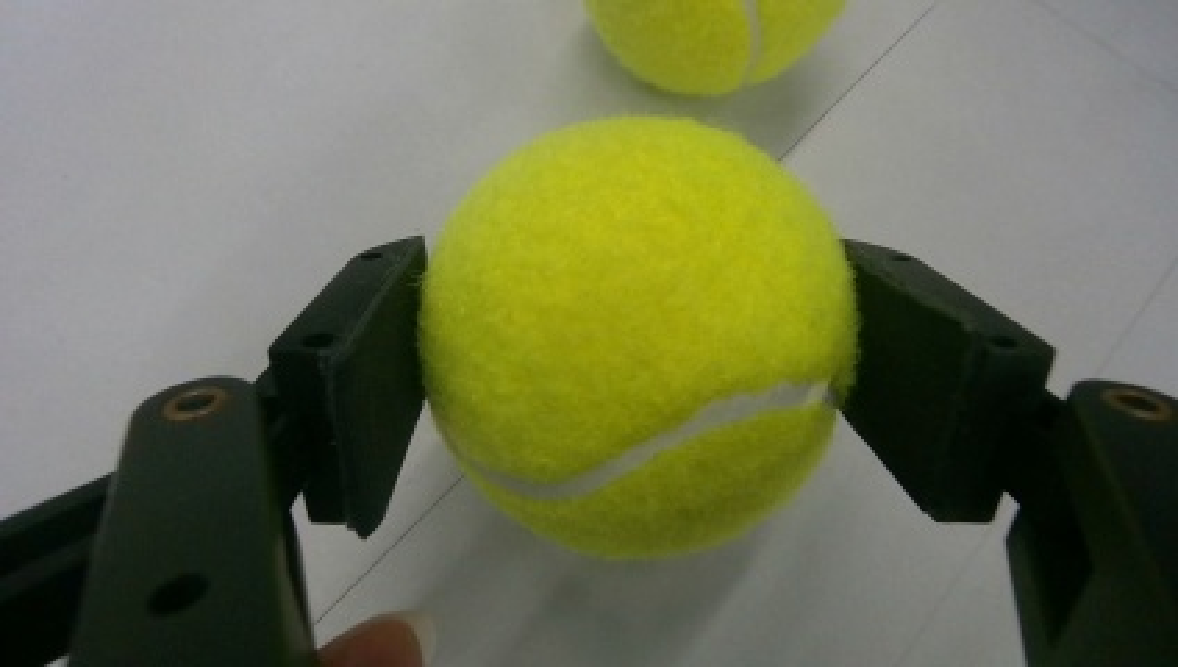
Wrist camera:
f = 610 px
Looking at the tennis ball @ (634,323), how wide is it? -> Approximately 0.065 metres.
